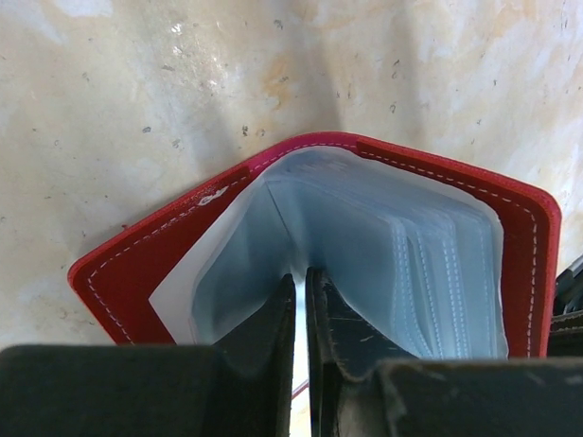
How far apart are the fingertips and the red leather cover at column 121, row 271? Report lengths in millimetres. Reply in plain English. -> Straight-line range from the fingertips to the red leather cover at column 121, row 271: 63 mm.
